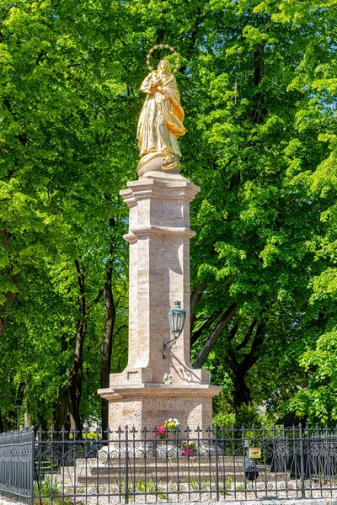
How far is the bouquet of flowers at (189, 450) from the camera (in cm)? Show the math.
Opposite edges: (188, 441), (188, 457)
True size ≈ 27.5 cm
Size in the image = 457 - 441 = 16 px
Focal length ≈ 820 px
Depth = focal length × true size / size in the image = 820 × 27.5 / 16 = 1409.4 cm
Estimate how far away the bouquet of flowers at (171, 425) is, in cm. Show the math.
Opposite edges: (163, 425), (179, 425)
True size ≈ 30.0 cm
Size in the image = 179 - 163 = 16 px
Depth = focal length × true size / size in the image = 820 × 30.0 / 16 = 1537.5 cm
